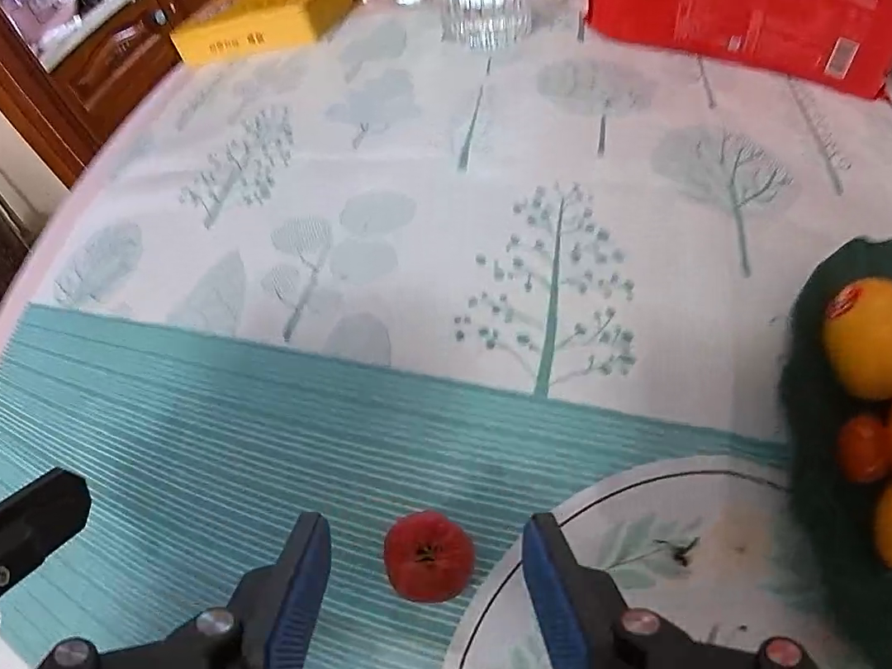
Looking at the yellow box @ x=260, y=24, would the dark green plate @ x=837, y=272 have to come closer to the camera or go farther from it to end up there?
farther
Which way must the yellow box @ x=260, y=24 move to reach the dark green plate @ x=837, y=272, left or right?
right
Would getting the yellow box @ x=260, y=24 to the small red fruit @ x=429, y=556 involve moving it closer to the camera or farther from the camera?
closer
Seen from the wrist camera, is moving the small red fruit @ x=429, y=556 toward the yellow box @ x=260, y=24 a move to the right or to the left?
left
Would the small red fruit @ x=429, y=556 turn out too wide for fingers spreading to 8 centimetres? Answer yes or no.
No.
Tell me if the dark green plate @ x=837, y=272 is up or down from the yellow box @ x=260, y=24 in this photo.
down
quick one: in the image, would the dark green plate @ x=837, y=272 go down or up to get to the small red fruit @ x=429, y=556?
down
